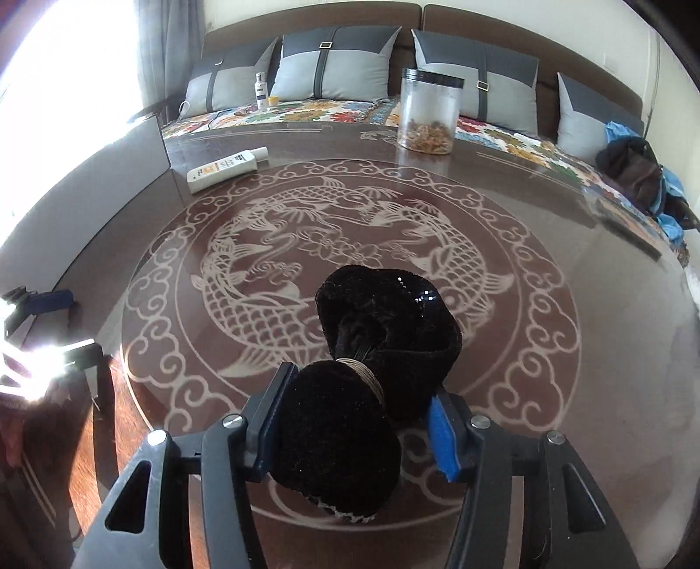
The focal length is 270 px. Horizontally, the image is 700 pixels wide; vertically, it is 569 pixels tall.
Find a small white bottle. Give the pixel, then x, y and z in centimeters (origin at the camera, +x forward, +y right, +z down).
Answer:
[261, 91], at (78.1, -37.0, -82.6)

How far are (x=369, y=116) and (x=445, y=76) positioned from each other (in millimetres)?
545

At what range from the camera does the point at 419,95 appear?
0.880 ft

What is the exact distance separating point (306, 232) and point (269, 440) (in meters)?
0.158

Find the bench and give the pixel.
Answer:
(590, 350)

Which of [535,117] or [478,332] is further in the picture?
[535,117]

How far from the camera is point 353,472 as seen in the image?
0.073 meters

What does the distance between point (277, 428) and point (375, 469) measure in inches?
1.40

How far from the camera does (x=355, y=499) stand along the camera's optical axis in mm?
69

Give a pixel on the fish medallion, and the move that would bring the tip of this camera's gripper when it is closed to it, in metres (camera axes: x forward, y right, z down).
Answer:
[341,245], offset (0.060, -0.011, -0.076)

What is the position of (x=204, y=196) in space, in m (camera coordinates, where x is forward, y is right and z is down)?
(0.246, -0.164, -0.113)

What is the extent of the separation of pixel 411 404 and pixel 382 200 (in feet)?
0.610

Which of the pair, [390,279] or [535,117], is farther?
[535,117]

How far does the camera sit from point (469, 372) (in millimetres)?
129

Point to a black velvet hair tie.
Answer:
(376, 350)

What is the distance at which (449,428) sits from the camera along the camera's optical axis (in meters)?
0.076

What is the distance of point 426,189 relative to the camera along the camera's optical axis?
24.8cm

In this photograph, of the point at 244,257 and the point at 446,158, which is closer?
the point at 244,257

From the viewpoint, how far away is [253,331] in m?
0.144

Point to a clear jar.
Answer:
(431, 111)

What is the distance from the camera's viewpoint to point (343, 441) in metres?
0.077

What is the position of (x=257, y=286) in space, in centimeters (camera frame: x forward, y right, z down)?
(16.4, -6.2, -0.9)
